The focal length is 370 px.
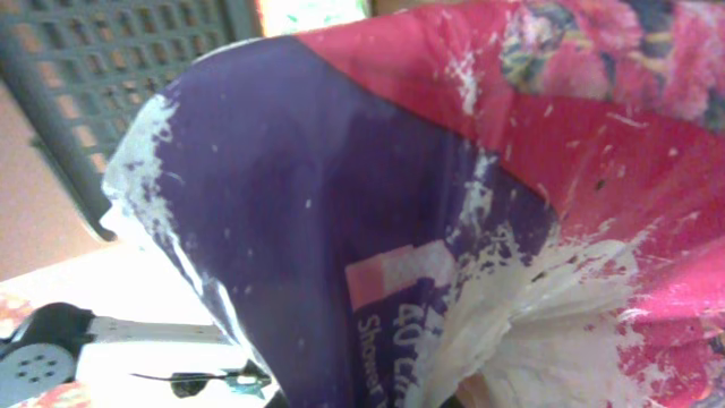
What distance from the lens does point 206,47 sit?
1.488ft

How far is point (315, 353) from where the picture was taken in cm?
6.4

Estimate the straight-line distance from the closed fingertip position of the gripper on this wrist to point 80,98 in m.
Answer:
0.473

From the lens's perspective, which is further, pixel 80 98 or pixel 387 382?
pixel 80 98

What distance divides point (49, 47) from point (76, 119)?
0.077 metres

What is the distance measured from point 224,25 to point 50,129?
0.231 metres

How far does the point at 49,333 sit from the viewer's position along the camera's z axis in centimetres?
41.5

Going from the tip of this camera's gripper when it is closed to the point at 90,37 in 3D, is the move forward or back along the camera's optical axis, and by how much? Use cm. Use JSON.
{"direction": "forward", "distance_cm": 30.1}

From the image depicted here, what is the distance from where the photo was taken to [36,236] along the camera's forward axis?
699mm

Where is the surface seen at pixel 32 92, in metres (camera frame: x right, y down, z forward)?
(-0.348, -0.117, 0.387)

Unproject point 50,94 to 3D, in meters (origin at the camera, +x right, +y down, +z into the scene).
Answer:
(-0.336, -0.118, 0.396)

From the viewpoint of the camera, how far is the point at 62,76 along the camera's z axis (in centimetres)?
39.6

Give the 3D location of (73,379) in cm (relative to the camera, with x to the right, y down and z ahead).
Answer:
(-34.0, 20.9, 43.2)

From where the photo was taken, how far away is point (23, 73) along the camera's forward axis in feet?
1.241

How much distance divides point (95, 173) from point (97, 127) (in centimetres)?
5.8

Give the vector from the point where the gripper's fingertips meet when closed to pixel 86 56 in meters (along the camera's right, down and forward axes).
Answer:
(-0.300, -0.196, 0.305)

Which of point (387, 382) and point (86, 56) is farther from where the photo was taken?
point (86, 56)

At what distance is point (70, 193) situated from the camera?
17.29 inches

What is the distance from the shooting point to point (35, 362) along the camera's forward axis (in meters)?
0.404

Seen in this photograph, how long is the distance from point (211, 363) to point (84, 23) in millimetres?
456

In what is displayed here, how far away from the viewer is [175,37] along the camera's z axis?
1.435 ft

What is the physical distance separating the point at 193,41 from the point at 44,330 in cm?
37.8
